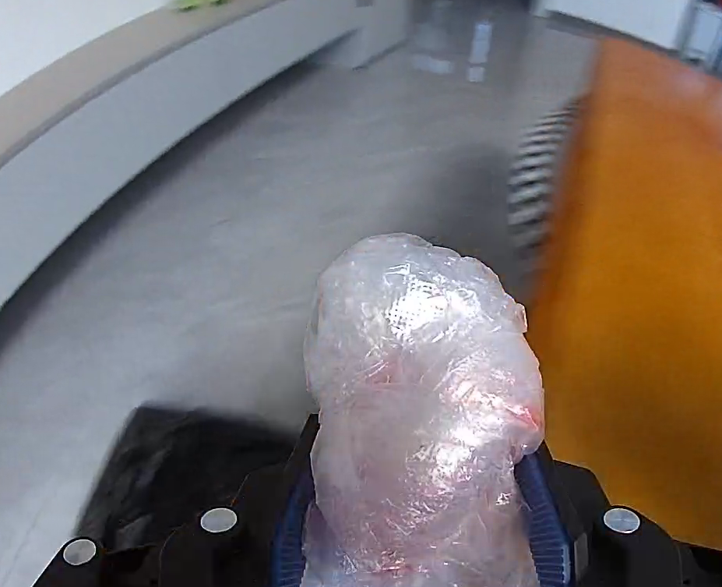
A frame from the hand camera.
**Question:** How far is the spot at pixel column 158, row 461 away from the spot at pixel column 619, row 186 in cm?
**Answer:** about 48.0 centimetres

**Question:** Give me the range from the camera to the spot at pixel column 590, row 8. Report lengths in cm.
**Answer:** about 205.1 centimetres

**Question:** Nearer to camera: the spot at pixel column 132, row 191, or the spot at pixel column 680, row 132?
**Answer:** the spot at pixel column 680, row 132

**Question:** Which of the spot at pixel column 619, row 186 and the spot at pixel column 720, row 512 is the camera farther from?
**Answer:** the spot at pixel column 619, row 186

